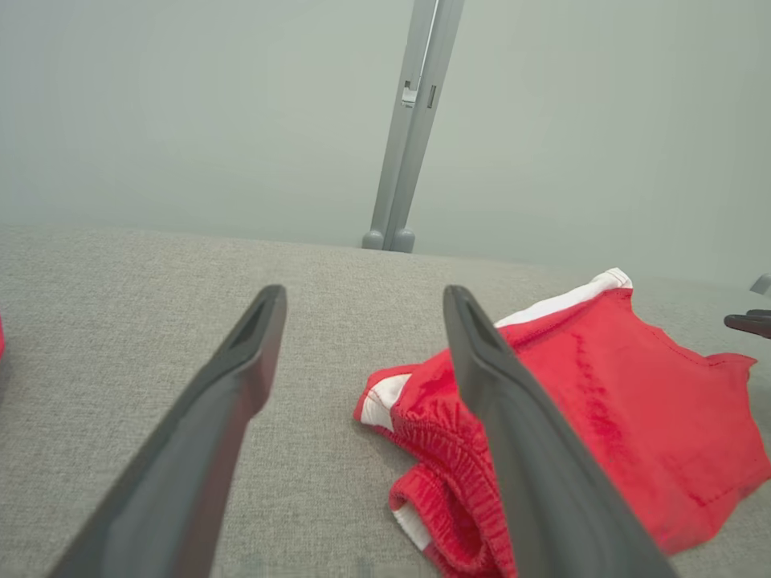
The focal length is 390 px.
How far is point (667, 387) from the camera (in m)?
0.254
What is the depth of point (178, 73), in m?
0.561
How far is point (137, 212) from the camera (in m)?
0.671
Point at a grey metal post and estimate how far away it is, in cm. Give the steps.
Position in the image: (402, 119)
Edges: (391, 119), (431, 127)
Apparent size = sqrt((431 - 391)^2 + (127 - 119)^2) = 41 px
Physical size ≈ 7.0 cm
Depth = focal length * physical size / apparent size = 390 * 7.0 / 41 = 66.6 cm
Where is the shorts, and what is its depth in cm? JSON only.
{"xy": [642, 418], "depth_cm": 23.5}
